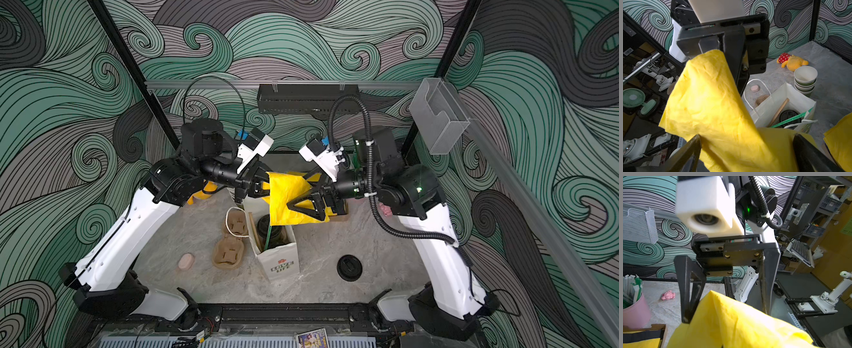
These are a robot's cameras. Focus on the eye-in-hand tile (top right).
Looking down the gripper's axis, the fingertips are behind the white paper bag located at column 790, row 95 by 251 mm.
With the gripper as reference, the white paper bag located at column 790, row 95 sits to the right.
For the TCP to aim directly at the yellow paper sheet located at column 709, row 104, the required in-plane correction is 26 mm to the left and 44 mm up.
